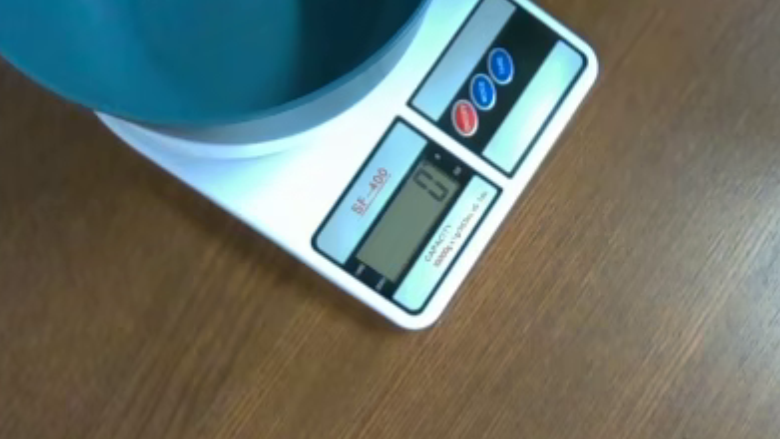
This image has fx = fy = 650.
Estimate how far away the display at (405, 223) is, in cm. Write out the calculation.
True size ≈ 5.1 cm
Edges: (375, 269), (441, 172)
Size in the image = √((441 - 375)² + (269 - 172)²) = 117 px
Depth = focal length · true size / size in the image = 650 · 5.1 / 117 = 28.3 cm
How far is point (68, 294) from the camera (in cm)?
28.6
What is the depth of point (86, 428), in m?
0.280
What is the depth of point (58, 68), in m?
0.212
